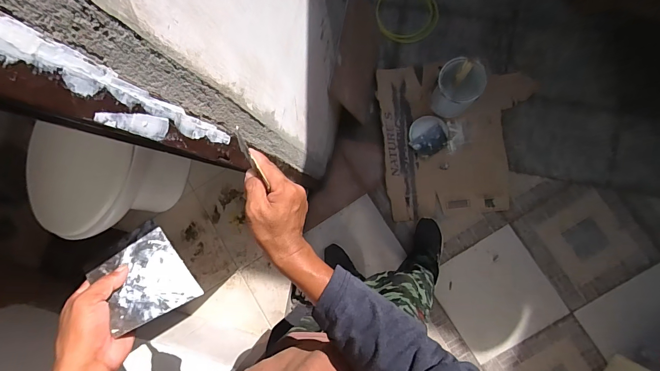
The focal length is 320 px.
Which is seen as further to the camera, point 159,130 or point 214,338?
point 214,338

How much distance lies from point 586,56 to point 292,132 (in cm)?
130.9

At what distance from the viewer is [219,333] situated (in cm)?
135.9

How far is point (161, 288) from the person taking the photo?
40.0 cm

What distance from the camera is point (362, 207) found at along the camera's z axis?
1429 mm

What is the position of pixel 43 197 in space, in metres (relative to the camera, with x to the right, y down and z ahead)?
(-0.953, 0.039, 1.076)

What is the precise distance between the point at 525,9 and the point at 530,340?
4.668ft

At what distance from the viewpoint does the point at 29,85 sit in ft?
0.615

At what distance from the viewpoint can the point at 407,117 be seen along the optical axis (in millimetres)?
1432

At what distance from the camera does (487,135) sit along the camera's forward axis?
138.9 cm

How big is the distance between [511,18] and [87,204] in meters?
1.777

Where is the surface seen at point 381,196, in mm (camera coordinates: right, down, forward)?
(227, 47, 1419)

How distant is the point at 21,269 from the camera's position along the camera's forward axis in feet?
5.741

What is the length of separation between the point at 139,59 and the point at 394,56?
4.380 ft

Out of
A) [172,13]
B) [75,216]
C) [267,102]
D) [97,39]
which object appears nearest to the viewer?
[97,39]

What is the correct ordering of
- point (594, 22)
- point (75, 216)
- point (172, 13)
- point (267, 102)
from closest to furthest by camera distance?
point (172, 13) < point (267, 102) < point (75, 216) < point (594, 22)

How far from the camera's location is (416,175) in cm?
141.5

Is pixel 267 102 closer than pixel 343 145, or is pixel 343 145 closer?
pixel 267 102

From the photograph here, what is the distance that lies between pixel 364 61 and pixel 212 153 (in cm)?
104.5

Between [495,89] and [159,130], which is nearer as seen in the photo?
[159,130]

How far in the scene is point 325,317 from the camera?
384 mm

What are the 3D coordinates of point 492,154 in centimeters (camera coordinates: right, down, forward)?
(69.3, -13.3, 137.6)
